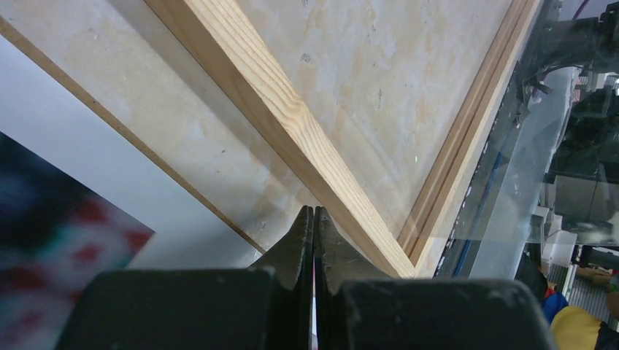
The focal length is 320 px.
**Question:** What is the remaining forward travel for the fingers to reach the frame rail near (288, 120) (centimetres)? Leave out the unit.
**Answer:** 1.2

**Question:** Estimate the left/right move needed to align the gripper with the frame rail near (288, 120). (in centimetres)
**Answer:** 1.0 left

